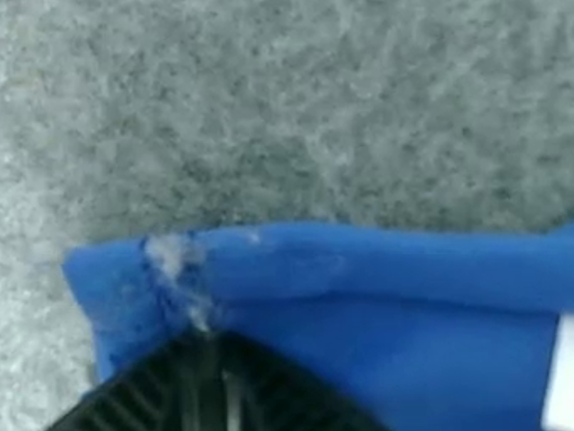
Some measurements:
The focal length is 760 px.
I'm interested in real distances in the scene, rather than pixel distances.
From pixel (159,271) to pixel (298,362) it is 1 inch.
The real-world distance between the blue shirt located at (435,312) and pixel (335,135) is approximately 1 inch.
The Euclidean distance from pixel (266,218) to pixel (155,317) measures 1 inch.
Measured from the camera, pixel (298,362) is 5 inches away.
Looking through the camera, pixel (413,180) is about 4 inches away.
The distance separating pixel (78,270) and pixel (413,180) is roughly 2 inches.
